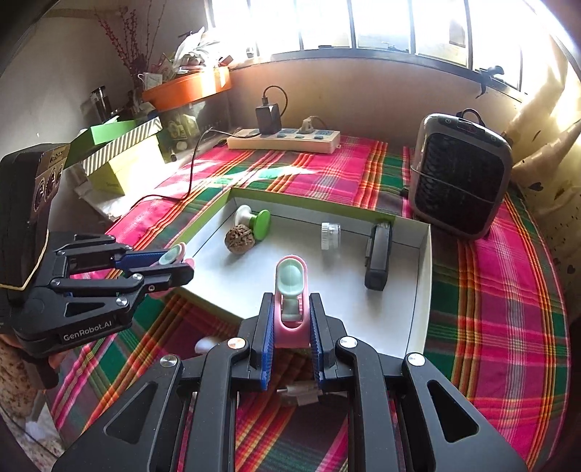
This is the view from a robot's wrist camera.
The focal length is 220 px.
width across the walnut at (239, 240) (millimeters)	31
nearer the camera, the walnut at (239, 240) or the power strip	walnut
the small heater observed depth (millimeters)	166
